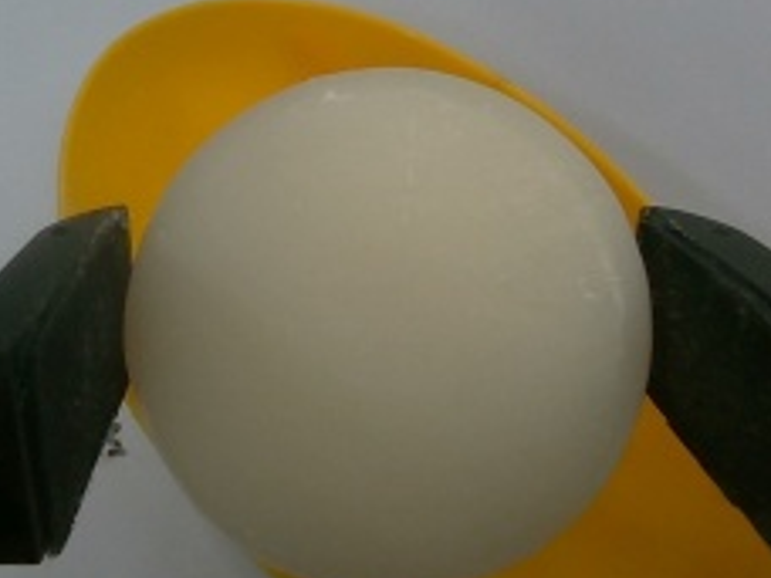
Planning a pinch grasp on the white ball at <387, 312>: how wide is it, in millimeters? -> 60 mm
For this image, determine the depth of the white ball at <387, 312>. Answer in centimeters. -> 7.8 cm
